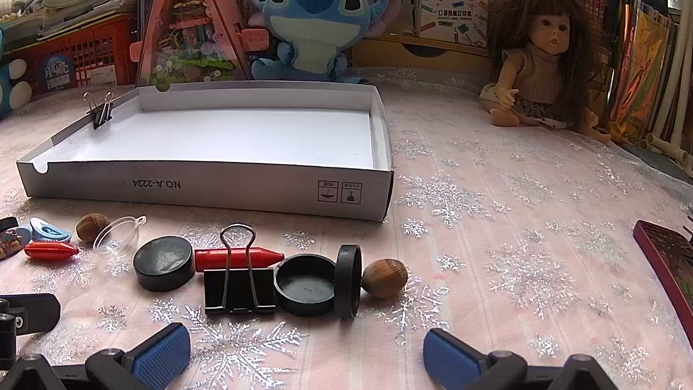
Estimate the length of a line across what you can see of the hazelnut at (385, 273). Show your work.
Physical span ≈ 2.0 cm
Endpoints: (381, 300), (388, 258)
Span in pixels = sqrt((388 - 381)^2 + (300 - 258)^2) = 43 px
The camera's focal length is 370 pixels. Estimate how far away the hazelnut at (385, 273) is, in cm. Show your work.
Distance = focal length * physical span / span in pixels = 370 * 2.0 / 43 = 17.2 cm
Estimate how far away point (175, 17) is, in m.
0.43
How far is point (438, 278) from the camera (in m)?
0.19
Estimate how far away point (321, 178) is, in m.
0.21
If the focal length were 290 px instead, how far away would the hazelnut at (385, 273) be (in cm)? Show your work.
Distance = focal length * physical span / span in pixels = 290 * 2.0 / 43 = 13.5 cm
